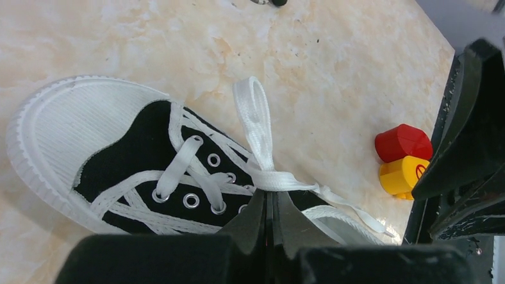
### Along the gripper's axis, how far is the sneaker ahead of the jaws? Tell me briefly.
1.5 cm along the approach axis.

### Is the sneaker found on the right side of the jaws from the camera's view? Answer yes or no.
No

